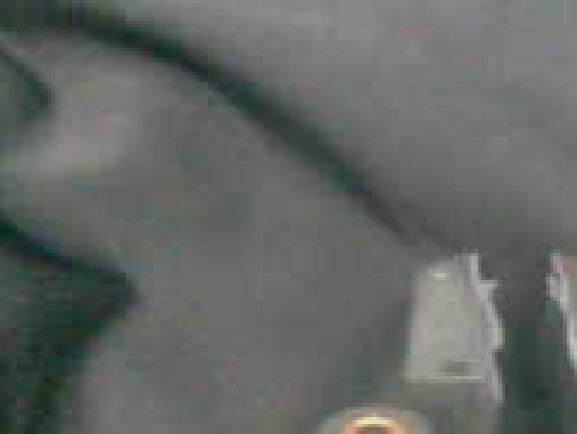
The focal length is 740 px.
Is pixel (384, 428) more in the foreground than pixel (298, 240)?
Answer: Yep.
Work out how far pixel (513, 244) is from the camera's viewpoint. Answer in centimetres. Leave out the unit.
Answer: 10.9
Is pixel (349, 381) out past 20cm from the camera?
Answer: Nope.
Judge whether pixel (291, 83) lies more than 30cm away from the camera.
Answer: Nope.
